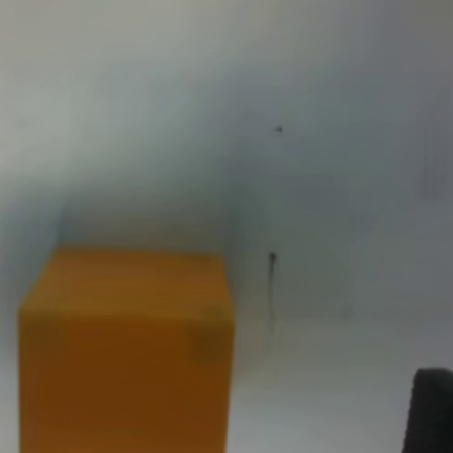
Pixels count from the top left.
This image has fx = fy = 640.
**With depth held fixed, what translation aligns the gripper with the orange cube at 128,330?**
left: 6 mm; up: 18 mm

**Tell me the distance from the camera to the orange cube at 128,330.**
112 mm

